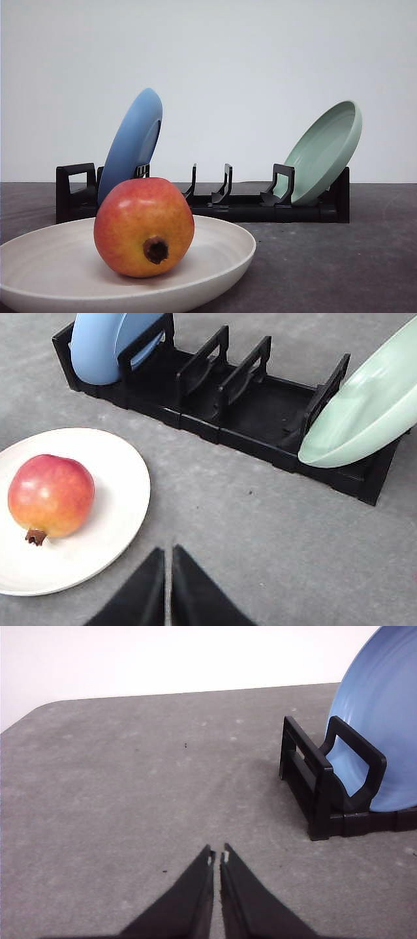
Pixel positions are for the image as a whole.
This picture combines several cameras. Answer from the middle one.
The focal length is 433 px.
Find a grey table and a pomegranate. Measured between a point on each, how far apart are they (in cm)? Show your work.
Grey table: pixel (283, 546), depth ≈ 39.0 cm
Pomegranate: pixel (51, 496), depth ≈ 37.7 cm
Difference in the image plane ≈ 21.0 cm
Depth difference = 39.0 − 37.7 = 1.3 cm
Distance = √(difference in the image plane² + depth difference²) = √(21.0² + 1.3²) = 21.0 cm
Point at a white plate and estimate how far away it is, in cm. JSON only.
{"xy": [111, 473], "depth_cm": 46.9}
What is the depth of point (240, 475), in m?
0.452
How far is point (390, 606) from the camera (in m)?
0.344
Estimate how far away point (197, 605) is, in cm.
8.9
